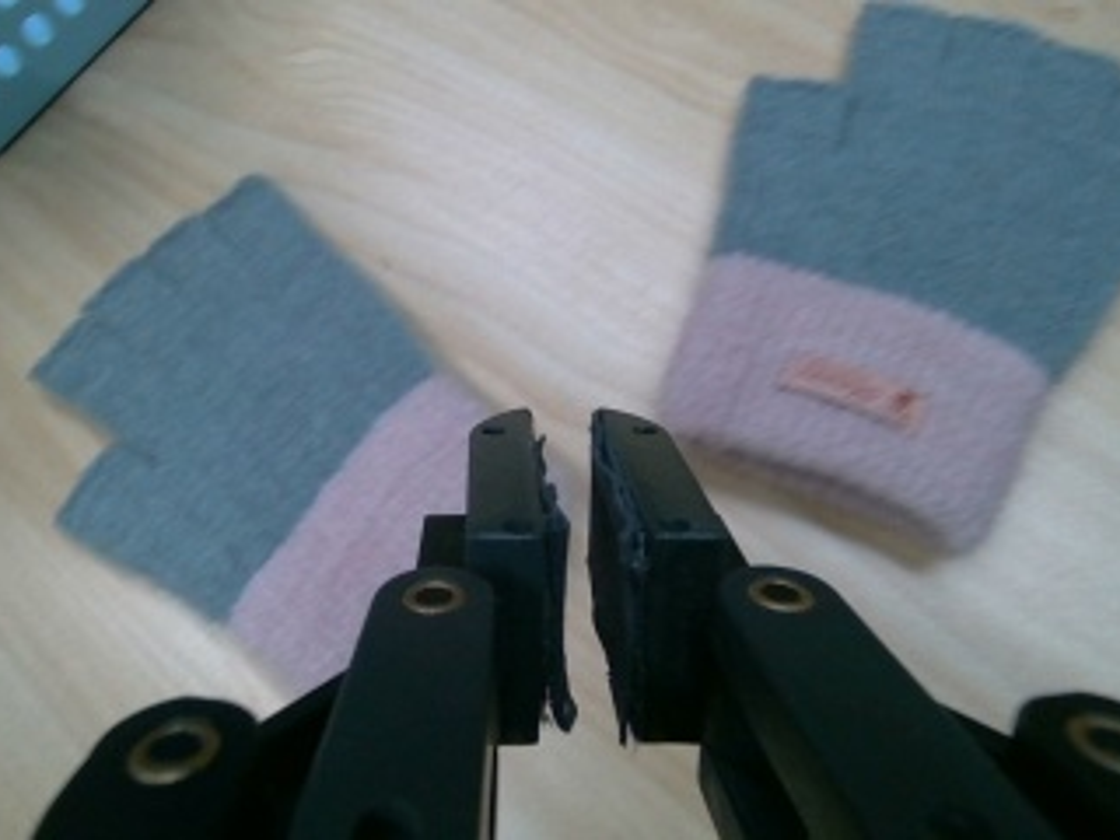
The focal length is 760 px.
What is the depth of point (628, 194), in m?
0.226
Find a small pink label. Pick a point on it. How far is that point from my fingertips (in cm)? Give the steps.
Where the fingertips would meet: pixel (559, 464), depth ~ 11.2 cm
Small pink label: pixel (817, 376), depth ~ 18.4 cm
Forward = object depth - fingertip depth = 18.4 - 11.2 = 7.2 cm
Right of the fingertips ~ 6.8 cm
Down from the fingertips ~ -1.7 cm
Distance = sqrt(forward**2 + right**2 + down**2) = sqrt(7.2**2 + 6.8**2 + (-1.7)**2) = 10.0 cm
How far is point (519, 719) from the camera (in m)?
0.079
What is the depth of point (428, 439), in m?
0.203
